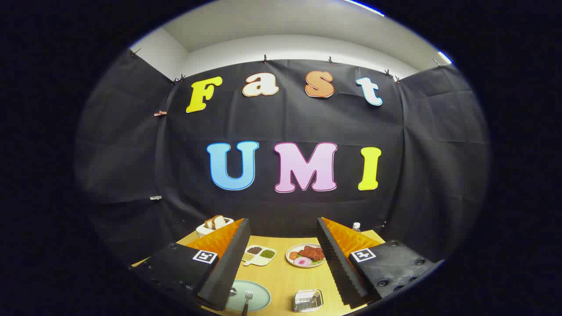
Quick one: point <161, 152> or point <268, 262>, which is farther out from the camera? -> Point <161, 152>.
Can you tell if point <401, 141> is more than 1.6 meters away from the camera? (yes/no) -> No.
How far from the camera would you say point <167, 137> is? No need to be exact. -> ~0.78 meters.
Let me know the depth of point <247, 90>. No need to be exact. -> ~0.78 meters.
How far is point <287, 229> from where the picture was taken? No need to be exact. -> ~0.79 meters.
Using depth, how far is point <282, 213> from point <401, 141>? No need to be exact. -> ~0.98 meters.
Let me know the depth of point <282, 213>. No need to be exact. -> ~0.79 meters.
